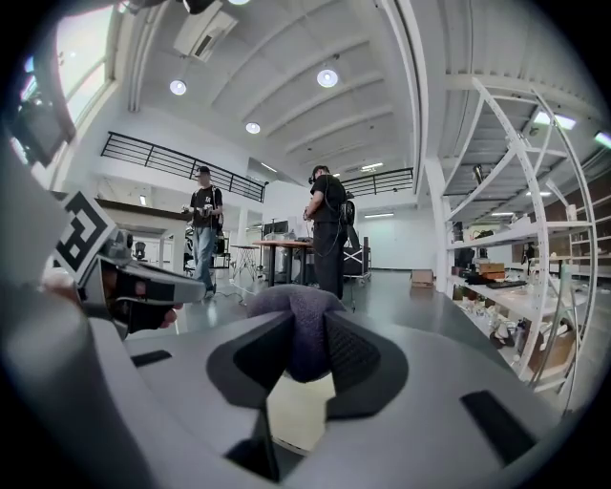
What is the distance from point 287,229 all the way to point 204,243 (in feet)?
9.299

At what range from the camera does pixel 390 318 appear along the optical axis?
119.0 cm

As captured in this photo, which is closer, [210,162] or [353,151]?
[210,162]

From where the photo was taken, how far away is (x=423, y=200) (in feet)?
12.178

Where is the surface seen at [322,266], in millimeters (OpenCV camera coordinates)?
(150, 268, 1396)

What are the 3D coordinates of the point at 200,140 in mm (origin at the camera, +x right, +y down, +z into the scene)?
(-3926, -3634, 3924)

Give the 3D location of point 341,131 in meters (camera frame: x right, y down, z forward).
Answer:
(1.448, -4.584, 5.148)

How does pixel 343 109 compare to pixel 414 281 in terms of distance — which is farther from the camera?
pixel 343 109

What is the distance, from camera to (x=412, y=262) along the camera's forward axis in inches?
181.11

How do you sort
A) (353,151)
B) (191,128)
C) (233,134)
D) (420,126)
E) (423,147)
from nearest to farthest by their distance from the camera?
1. (420,126)
2. (423,147)
3. (191,128)
4. (233,134)
5. (353,151)

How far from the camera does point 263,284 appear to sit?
103.77 inches

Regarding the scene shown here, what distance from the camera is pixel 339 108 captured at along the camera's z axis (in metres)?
4.145

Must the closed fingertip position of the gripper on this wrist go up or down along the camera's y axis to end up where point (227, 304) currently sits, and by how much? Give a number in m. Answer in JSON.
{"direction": "down", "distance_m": 0.682}

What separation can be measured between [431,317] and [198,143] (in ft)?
23.942

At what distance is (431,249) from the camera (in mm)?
4214

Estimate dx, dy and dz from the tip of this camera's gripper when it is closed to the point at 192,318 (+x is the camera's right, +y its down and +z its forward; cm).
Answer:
(-98.9, 63.2, 85.4)

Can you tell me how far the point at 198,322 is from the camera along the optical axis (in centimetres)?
92.7

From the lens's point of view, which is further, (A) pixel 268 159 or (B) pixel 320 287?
(A) pixel 268 159

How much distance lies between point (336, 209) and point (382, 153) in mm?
6774

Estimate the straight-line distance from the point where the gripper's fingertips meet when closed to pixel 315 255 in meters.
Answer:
1.359

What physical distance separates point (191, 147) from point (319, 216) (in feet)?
18.587

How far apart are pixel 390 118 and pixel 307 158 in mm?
4430

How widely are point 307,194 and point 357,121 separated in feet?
11.954

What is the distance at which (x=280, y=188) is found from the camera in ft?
17.931

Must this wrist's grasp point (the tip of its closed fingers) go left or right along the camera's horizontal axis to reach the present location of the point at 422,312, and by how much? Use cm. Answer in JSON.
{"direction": "right", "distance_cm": 124.5}

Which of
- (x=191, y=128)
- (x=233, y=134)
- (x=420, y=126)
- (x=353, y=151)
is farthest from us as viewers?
(x=353, y=151)

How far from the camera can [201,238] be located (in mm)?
1761
